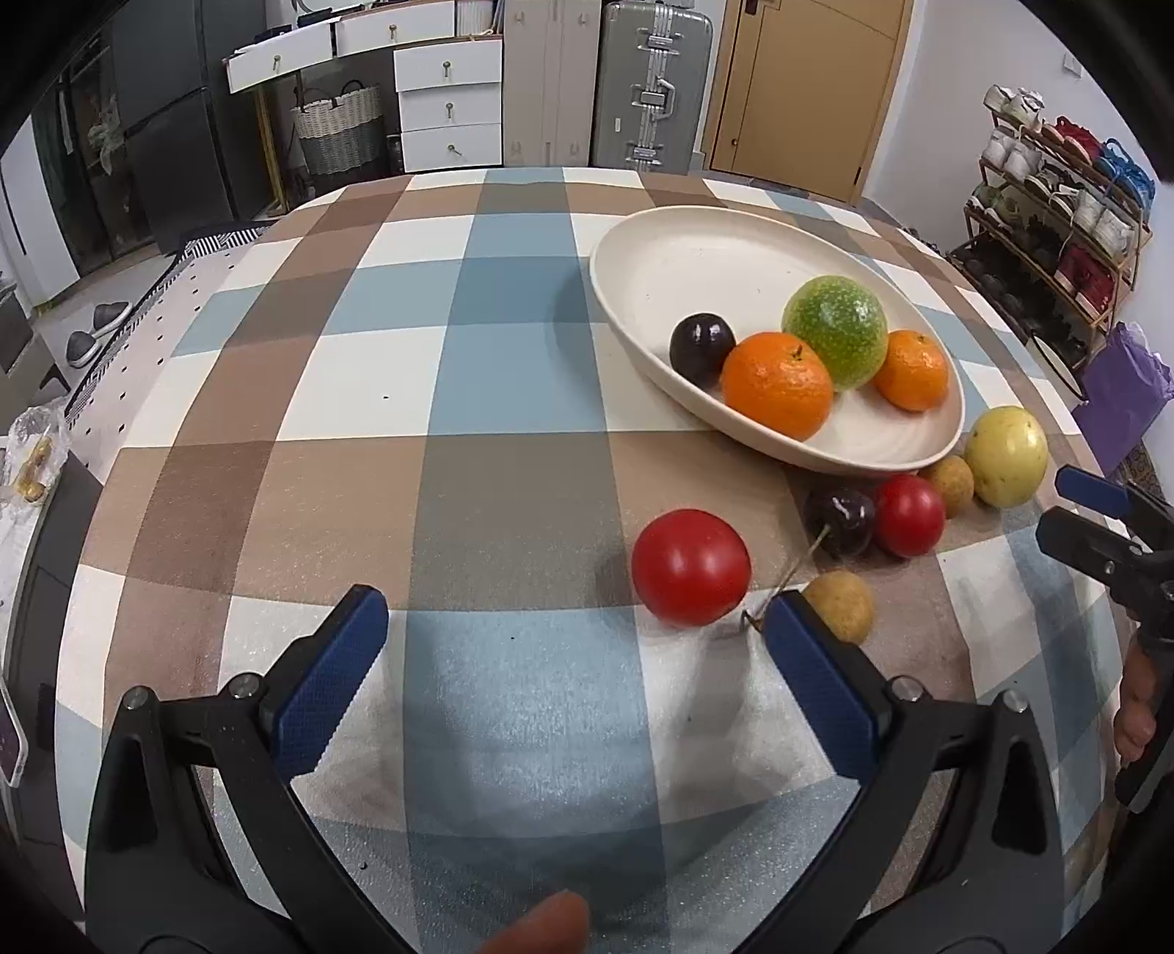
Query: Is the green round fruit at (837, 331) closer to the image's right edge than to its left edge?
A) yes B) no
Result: A
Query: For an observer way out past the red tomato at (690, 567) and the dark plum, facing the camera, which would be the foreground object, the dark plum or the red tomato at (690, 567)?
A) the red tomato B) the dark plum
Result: B
